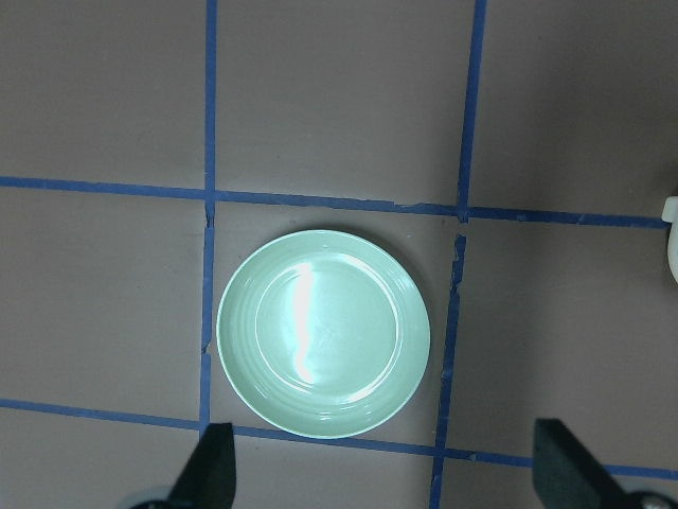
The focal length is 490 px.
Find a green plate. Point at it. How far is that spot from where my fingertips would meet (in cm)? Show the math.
Where the fingertips would meet: pixel (379, 432), depth ≈ 16.0 cm
Green plate: pixel (323, 334), depth ≈ 48.4 cm
Ahead = object depth − fingertip depth = 48.4 − 16.0 = 32.4 cm
Right of the fingertips ≈ -3.2 cm
Down from the fingertips ≈ 2.2 cm
Distance = √(ahead² + right² + down²) = √(32.4² + (-3.2)² + 2.2²) = 32.6 cm
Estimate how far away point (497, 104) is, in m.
0.440
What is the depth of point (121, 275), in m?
0.499
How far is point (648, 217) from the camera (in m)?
0.442
